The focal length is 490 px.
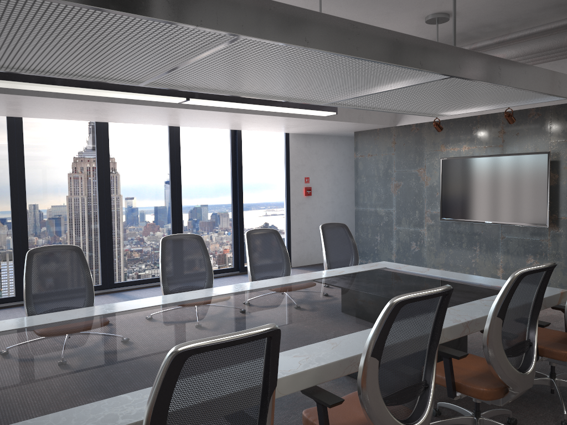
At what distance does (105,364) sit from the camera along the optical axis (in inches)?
93.8

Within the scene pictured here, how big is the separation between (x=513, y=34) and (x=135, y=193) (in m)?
5.58

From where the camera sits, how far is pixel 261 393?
5.72 feet

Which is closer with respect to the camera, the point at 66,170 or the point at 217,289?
the point at 217,289

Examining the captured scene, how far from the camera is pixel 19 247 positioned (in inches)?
264

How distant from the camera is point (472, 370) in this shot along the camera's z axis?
300 centimetres

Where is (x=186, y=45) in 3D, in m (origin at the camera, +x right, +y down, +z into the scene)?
(-0.49, -0.84, 2.48)

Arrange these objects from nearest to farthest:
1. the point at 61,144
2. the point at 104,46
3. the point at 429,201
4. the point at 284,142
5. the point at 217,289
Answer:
1. the point at 104,46
2. the point at 217,289
3. the point at 61,144
4. the point at 429,201
5. the point at 284,142

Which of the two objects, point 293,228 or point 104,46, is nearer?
point 104,46

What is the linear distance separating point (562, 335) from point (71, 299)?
12.0ft

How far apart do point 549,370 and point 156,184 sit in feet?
19.5

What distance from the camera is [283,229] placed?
931cm

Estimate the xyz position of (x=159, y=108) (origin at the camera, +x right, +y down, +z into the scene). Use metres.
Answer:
(-1.49, -1.26, 5.91)

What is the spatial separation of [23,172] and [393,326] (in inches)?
244

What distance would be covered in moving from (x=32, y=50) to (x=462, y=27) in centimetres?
470

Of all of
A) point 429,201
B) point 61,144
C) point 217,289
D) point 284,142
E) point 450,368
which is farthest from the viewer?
point 284,142

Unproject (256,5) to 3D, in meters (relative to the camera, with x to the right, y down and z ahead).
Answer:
(-0.13, -0.97, 2.29)

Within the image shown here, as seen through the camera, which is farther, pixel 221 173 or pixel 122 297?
pixel 221 173

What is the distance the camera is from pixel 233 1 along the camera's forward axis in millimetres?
2225

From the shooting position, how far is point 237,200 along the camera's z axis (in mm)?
8717

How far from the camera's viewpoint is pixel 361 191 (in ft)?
29.5

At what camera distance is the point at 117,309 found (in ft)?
11.3

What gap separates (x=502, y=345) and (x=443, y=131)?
17.8 ft
